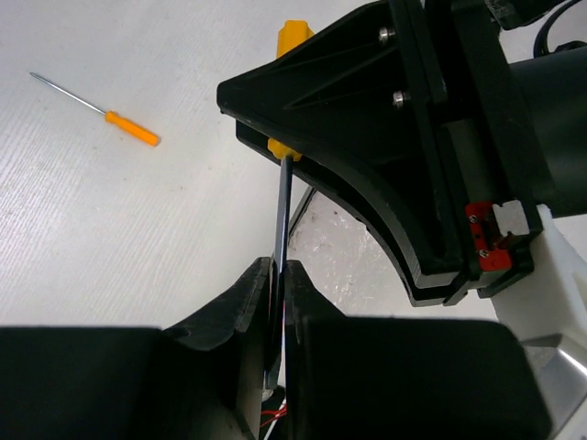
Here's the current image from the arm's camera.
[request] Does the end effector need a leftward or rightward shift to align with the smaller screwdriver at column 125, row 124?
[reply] left
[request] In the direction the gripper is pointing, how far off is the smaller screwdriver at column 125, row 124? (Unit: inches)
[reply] 8.2 in
